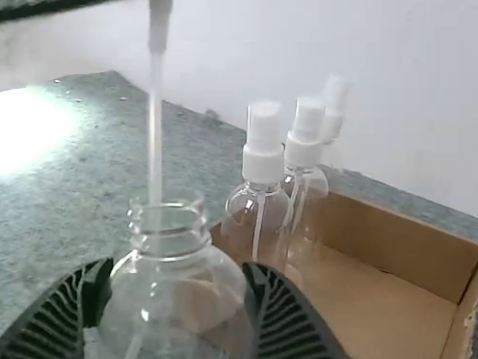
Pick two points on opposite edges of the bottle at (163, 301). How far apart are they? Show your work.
Physical size ≈ 3.8 cm
Endpoints: (107, 301), (253, 301)
Size in pixels = 253 - 107 = 146 px
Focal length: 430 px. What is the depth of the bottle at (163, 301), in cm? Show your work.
Distance from the camera = focal length * physical size / size in pixels = 430 * 3.8 / 146 = 11.2 cm
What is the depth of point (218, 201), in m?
0.416
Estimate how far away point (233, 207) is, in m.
0.248
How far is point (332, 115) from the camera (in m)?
0.286
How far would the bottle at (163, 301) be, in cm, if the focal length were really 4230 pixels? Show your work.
Distance from the camera = focal length * physical size / size in pixels = 4230 * 3.8 / 146 = 110.1 cm
